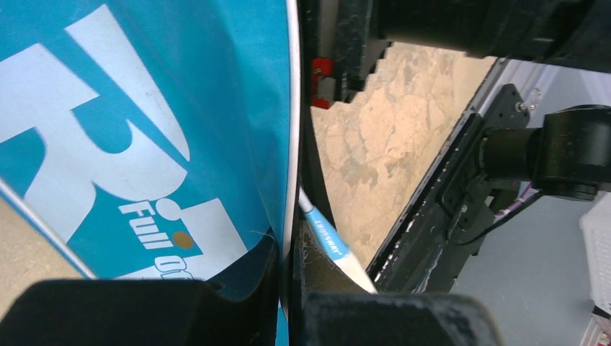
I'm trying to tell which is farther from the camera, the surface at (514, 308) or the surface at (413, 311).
The surface at (514, 308).
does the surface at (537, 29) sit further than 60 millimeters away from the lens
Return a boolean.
True
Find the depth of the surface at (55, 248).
197 millimeters.
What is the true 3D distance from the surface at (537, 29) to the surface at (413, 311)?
99 millimeters.
